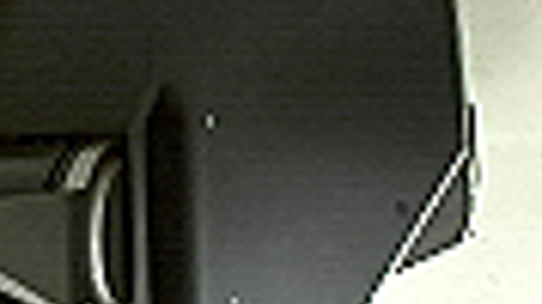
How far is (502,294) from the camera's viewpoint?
0.669 m

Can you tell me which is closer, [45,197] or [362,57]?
[45,197]

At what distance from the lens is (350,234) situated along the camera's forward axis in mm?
395

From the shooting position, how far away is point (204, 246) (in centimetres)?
39.9

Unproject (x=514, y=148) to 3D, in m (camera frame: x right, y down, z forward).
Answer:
(0.270, -0.005, 0.659)

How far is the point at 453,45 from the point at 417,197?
0.358ft

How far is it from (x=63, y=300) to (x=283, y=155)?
0.580 ft

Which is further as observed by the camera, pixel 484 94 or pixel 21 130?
pixel 484 94

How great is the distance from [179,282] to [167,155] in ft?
0.301

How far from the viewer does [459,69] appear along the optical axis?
398 millimetres

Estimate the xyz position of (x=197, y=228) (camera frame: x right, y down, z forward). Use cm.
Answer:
(-5.3, 5.5, 39.9)

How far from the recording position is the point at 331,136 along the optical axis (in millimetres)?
401

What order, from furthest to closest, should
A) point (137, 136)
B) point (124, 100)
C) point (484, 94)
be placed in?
point (484, 94) > point (124, 100) > point (137, 136)

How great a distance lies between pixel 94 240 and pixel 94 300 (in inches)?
1.50

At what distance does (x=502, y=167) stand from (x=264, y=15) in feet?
1.257

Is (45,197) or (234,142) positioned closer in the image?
(45,197)

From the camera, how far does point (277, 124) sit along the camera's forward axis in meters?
0.403

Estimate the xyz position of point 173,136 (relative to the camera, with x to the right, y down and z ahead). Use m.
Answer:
(-0.073, -0.011, 0.404)

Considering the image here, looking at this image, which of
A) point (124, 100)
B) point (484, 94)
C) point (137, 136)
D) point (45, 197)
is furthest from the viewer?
point (484, 94)

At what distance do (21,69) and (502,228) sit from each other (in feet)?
1.783

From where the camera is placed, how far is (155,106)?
0.393 metres

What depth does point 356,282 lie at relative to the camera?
0.392 metres

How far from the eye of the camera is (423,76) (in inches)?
15.68
